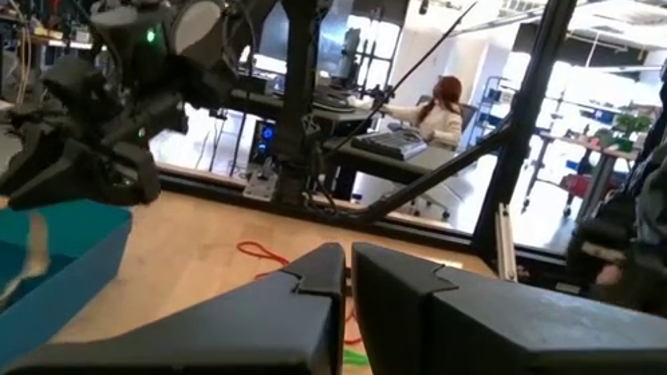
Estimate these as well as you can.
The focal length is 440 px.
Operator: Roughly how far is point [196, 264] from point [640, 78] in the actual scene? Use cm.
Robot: About 493.7cm.
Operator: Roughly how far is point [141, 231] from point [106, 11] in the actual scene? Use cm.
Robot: About 28.3cm.
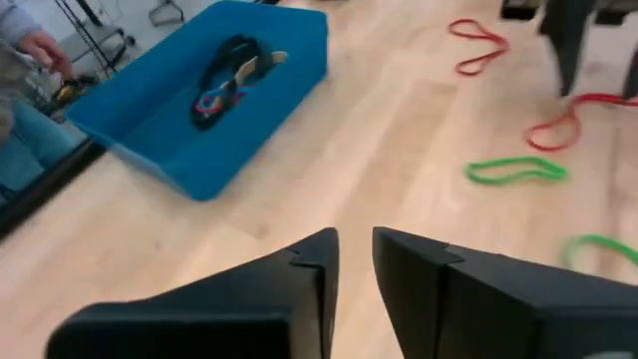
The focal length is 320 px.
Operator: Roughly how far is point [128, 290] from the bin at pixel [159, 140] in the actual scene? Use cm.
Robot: About 18.2cm.
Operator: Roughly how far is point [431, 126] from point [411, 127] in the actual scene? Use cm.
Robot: About 1.9cm.
